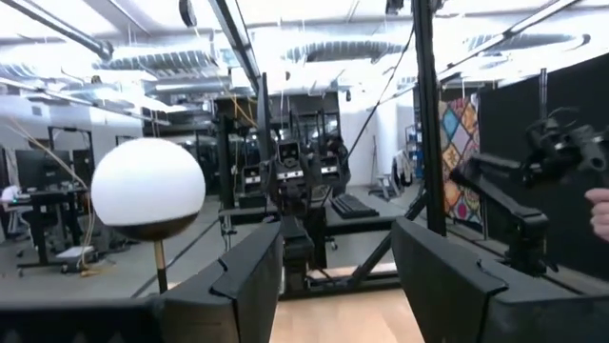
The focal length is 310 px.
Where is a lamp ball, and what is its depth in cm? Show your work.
Pixel: (147, 186)
Endpoints: (147, 138), (147, 240)
Apparent size = 240 - 138 = 102 px
Real size ~ 19.0 cm
Distance from the camera = focal length * real size / apparent size = 310 * 19.0 / 102 = 57.7 cm
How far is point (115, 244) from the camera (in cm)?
447.8
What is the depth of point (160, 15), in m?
3.94
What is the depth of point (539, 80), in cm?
277.9
